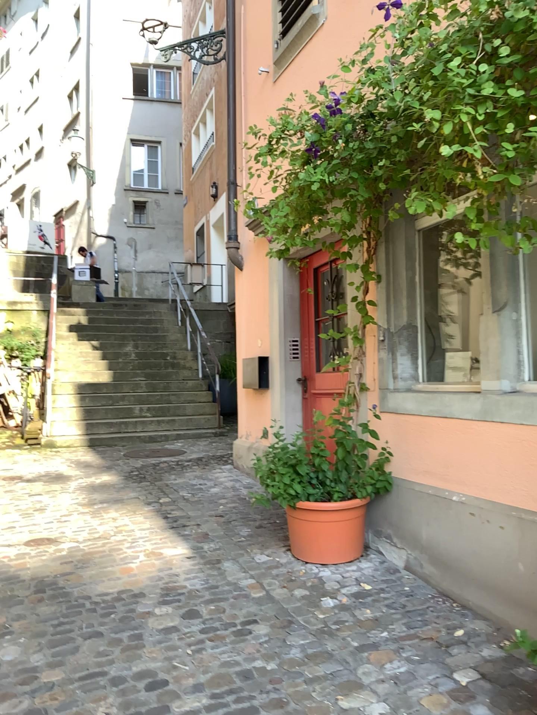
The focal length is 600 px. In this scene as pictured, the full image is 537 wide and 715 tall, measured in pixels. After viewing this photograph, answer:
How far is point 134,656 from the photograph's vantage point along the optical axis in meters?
2.40

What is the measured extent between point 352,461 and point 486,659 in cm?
133

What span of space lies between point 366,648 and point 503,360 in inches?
54.2

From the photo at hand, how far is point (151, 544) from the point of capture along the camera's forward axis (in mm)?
3617

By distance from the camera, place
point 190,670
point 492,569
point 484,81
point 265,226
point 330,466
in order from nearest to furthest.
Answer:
point 484,81 → point 190,670 → point 492,569 → point 265,226 → point 330,466

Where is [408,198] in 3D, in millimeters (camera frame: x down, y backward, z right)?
(-644, -2443, 568)

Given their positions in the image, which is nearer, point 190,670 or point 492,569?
point 190,670

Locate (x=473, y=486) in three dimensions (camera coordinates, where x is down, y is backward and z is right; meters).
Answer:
(0.62, -2.82, 0.96)

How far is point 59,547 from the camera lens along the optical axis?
3566mm

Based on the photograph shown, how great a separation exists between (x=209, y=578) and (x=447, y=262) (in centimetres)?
232

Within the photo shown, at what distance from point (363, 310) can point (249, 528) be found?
5.28ft

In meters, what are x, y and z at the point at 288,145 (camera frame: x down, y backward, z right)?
(-1.18, -3.33, 0.10)

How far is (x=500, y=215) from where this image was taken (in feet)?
7.76

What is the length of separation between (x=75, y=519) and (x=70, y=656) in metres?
1.71

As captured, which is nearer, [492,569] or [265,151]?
[492,569]

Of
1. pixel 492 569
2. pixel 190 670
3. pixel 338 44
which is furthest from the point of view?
pixel 338 44

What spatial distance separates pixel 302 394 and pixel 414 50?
3037 millimetres

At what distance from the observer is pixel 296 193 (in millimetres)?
3391

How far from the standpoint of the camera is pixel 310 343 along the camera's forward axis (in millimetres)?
4812

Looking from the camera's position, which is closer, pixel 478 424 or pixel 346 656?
pixel 346 656

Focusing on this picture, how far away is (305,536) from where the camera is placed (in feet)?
11.0

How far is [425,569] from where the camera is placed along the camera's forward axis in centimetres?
306

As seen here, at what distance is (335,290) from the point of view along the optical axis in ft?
14.8
